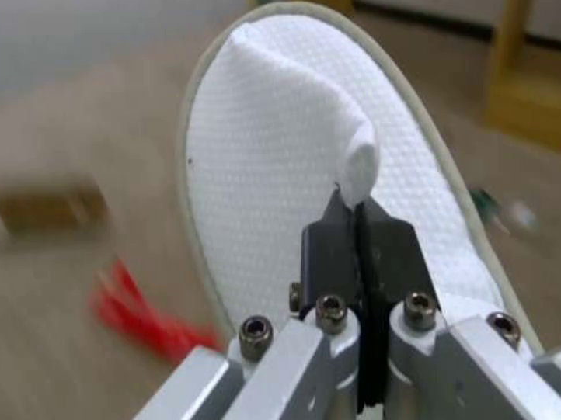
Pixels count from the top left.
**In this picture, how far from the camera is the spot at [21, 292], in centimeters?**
~71 cm

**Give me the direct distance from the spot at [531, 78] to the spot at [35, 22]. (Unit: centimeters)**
~204 cm

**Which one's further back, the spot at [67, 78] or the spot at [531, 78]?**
The spot at [67, 78]

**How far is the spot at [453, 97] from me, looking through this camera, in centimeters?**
~114 cm

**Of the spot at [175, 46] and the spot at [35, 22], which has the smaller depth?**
The spot at [175, 46]

